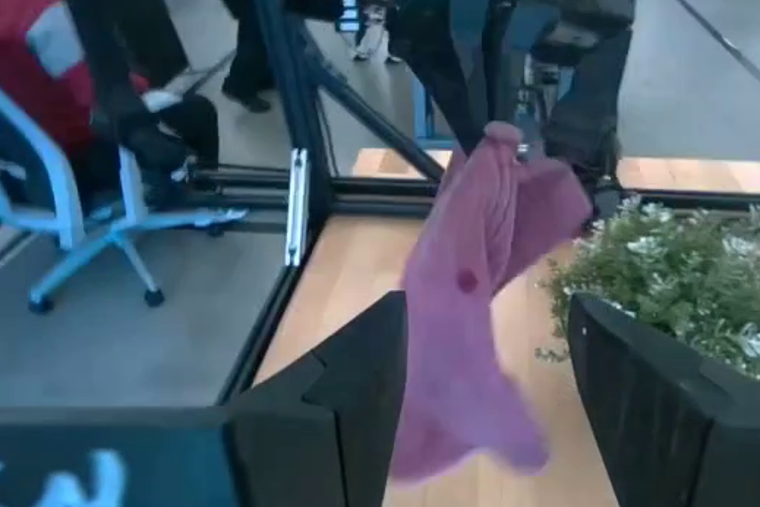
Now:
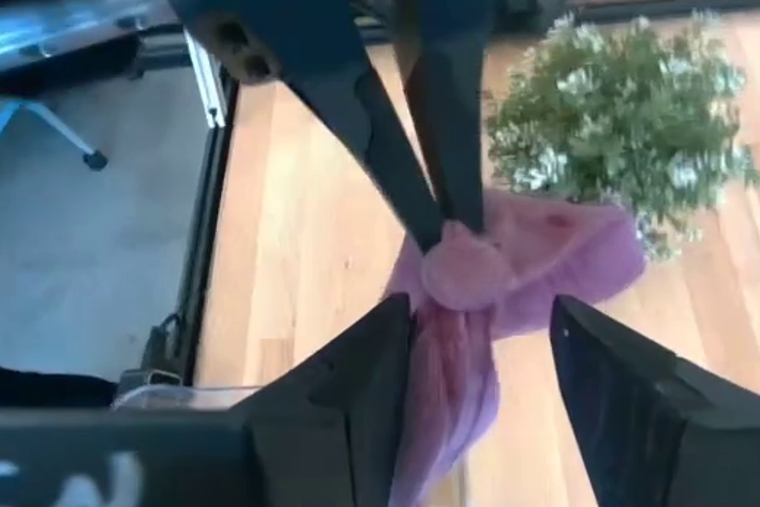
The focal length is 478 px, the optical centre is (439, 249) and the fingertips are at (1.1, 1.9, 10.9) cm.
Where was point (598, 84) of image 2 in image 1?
[665, 250]
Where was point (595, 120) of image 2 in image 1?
[664, 278]
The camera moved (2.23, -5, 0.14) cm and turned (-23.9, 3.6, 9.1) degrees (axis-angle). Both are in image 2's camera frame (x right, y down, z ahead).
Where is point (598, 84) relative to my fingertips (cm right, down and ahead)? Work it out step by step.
In image 1: (665, 250)
Lens distortion: small
Without the rotation = (665, 250) rotated by (23.9, -3.6, -9.1) degrees = (631, 4)
Disparity in y = 4 - 84 = -80 px
Pixels from centre = 4 - 249 = -245 px
Depth = (focal length × move down - pixels from centre × move ahead) / disparity = (478 × (-5) - (-245) × 0.14) / (-80) = (-2390 - (-34.3)) / (-80) = -2355.7 / (-80) = 29.4 cm
Right of the camera = (x - centre x) × depth / focal length = (598 - 439) × 29.4 / 478 = 9.8 cm
Down from the camera = (y - centre y) × depth / focal length = (84 - 249) × 29.4 / 478 = -10.1 cm
From the fingertips = (right, down, depth) - fingertips = (9.8, -10.1, 29.4) - (1.1, 1.9, 10.9) = (8.7, -12.0, 18.5) cm
Between the fingers? no
